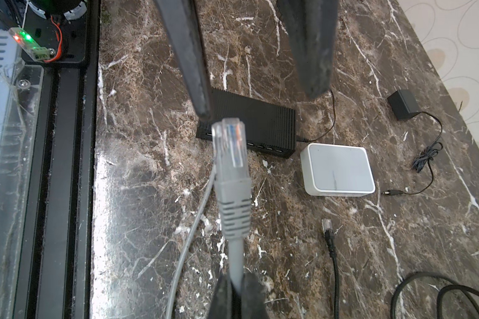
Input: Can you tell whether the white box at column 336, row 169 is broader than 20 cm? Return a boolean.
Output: False
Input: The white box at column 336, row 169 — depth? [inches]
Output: About 12.1 in
